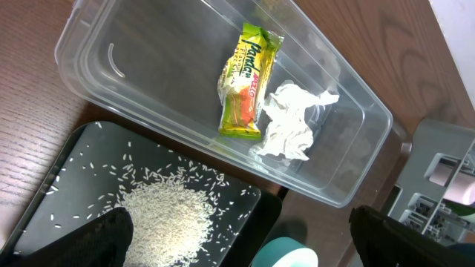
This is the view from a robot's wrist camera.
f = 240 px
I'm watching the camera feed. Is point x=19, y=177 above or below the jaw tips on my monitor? Above.
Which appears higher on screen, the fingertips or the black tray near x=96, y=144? The black tray near x=96, y=144.
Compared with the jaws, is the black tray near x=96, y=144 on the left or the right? Left.
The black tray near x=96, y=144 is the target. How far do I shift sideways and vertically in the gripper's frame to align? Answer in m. 0.141 m to the left, 0.042 m down.
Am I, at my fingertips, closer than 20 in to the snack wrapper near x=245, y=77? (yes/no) Yes.
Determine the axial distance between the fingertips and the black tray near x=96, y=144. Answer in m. About 0.137 m.
